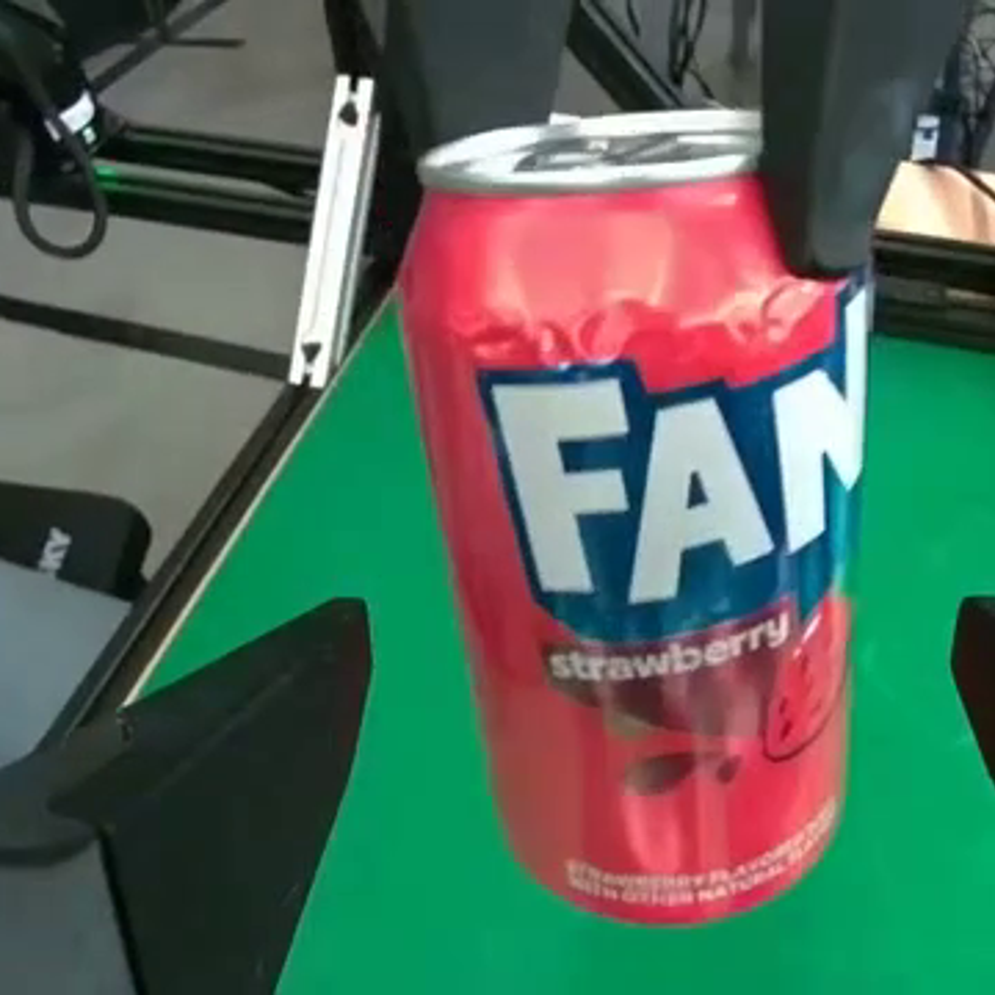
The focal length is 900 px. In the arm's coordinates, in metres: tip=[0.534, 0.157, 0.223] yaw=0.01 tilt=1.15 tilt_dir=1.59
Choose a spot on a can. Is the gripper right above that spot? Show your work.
Can: at (637, 363)
Going straight down, the gripper lands at: (682, 675)
Offset right in the image ~ -0.006 m
Offset up in the image ~ 0.014 m
Image right, in the arm's axes = (cos(yaw), sin(yaw)) = (cos(0.01), sin(0.01)) = (1.000, 0.010)
Image up, in the arm's axes = (-sin(yaw), cos(yaw)) = (-0.010, 1.000)
Move = offset right * image right + offset up * image up = -0.006 * (1.000, 0.010) + 0.014 * (-0.010, 1.000) = (-0.006, 0.014) m
Goal = tip + move = (0.534, 0.157) + (-0.006, 0.014) = (0.528, 0.171) m
Length of the move = sqrt((-0.006)**2 + 0.014**2) = 0.015 m
Lined up (within 0.02 m)? 0.015 < 0.02, so yes
